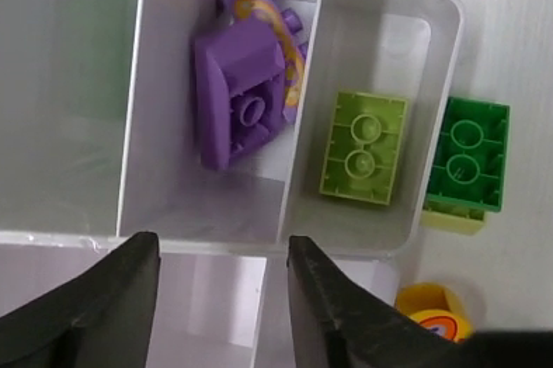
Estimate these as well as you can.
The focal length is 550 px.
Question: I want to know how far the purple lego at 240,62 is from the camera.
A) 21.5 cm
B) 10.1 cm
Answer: A) 21.5 cm

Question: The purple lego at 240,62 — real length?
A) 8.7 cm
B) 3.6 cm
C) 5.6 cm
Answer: C) 5.6 cm

